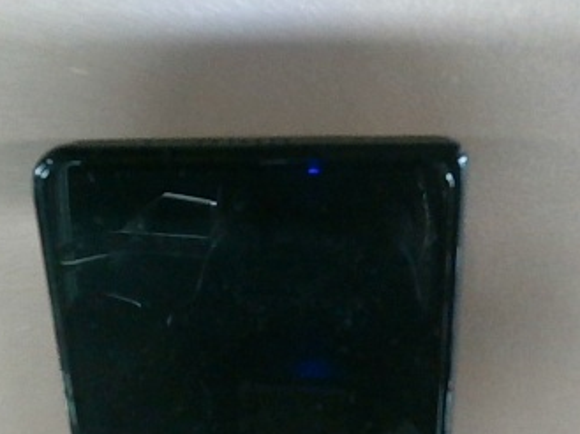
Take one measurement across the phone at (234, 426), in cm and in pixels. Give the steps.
Actual size ≈ 6.9 cm
Endpoints: (73, 426), (446, 426)
Size in pixels = 446 − 73 = 373 px
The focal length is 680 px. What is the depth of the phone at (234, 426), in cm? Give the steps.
Distance = focal length × actual size / size in pixels = 680 × 6.9 / 373 = 12.6 cm
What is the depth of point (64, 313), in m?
0.118
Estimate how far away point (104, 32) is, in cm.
12.3
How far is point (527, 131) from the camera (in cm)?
13.0
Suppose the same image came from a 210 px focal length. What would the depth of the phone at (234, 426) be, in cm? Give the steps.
Distance = focal length × actual size / size in pixels = 210 × 6.9 / 373 = 3.9 cm
